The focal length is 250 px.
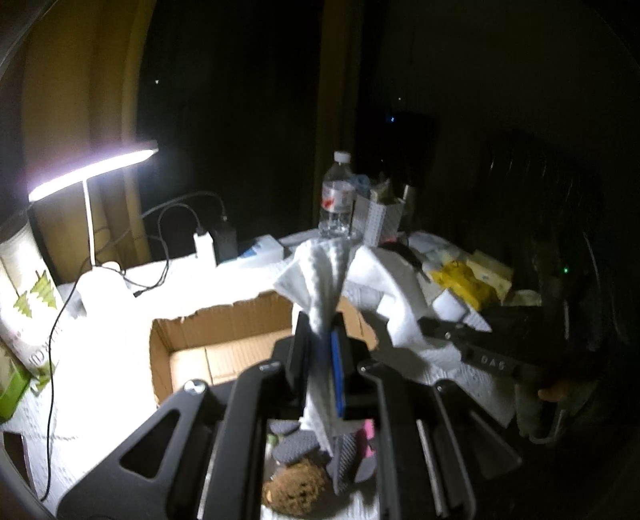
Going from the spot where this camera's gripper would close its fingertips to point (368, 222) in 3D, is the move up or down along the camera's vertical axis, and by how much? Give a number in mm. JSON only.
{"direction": "up", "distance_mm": 123}

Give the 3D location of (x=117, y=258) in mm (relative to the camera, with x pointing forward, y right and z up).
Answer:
(464, -505, -1)

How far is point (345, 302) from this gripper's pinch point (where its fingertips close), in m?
0.214

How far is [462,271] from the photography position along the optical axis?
0.453 meters

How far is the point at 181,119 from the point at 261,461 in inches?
25.64

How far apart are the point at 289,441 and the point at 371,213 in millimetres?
500

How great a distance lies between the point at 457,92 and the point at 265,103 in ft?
1.918

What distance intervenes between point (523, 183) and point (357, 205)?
0.434 meters

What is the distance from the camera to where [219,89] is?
1.635 feet

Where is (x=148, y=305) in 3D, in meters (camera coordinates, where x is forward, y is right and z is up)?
(0.349, -0.296, -0.082)

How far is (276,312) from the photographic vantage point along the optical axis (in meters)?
0.340

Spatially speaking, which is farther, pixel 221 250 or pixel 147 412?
pixel 221 250

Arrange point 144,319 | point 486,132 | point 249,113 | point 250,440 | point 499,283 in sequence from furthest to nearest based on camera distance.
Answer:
point 249,113
point 486,132
point 499,283
point 144,319
point 250,440

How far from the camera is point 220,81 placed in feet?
1.611

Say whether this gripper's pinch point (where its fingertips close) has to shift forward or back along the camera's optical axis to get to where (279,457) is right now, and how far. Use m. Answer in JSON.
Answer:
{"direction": "forward", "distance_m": 0.042}

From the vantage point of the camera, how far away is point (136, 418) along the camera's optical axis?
18.9cm

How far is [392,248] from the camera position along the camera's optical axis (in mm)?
518

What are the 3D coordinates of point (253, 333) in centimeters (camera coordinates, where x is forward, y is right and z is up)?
(33.6, -9.5, -11.0)

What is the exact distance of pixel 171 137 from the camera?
1.507ft

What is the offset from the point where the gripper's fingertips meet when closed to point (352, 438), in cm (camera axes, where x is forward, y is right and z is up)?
(6.7, 3.5, -14.8)

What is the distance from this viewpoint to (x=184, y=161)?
514 millimetres

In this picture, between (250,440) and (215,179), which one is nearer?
(250,440)

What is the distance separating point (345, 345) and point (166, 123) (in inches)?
24.12

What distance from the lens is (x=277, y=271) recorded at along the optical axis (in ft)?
1.581

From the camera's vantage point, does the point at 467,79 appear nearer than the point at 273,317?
No

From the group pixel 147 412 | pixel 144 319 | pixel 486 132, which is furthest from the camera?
pixel 486 132

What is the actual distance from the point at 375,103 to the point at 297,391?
3.716ft
